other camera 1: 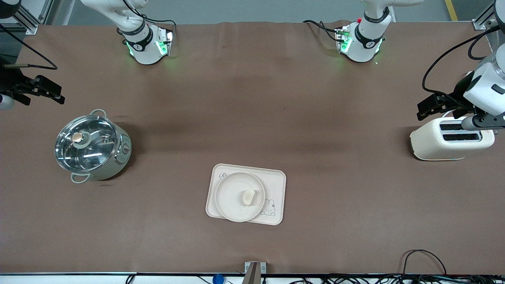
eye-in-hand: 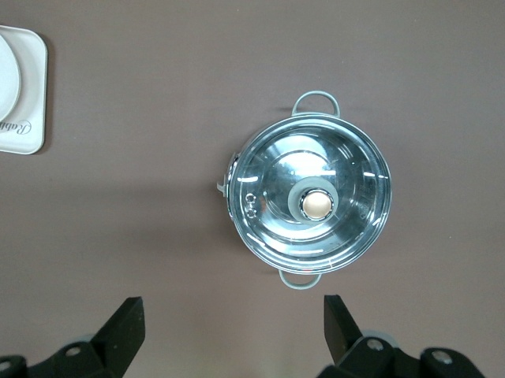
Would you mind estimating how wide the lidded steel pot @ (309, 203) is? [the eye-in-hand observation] 25.0 cm or so.
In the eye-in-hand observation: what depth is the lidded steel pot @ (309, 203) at Roughly 40.2 cm from the viewpoint.
